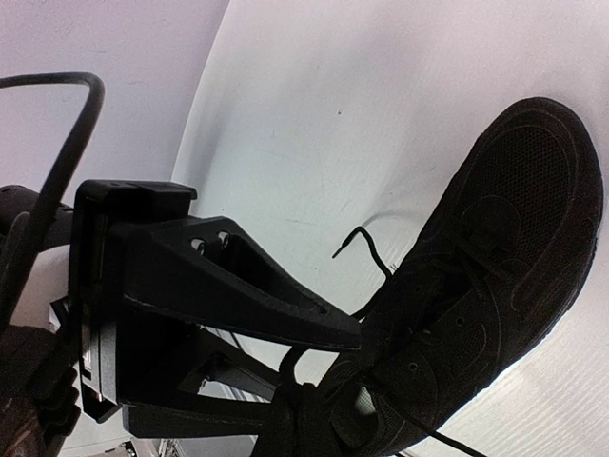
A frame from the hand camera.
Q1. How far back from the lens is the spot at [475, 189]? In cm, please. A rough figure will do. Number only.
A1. 14

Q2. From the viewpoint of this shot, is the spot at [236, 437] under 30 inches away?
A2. yes

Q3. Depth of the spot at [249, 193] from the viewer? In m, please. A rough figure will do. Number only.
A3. 0.41

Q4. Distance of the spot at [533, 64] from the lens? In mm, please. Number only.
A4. 160

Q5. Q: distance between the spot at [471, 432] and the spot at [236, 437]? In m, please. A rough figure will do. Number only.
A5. 0.38

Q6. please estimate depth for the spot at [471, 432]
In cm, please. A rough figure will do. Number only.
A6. 20

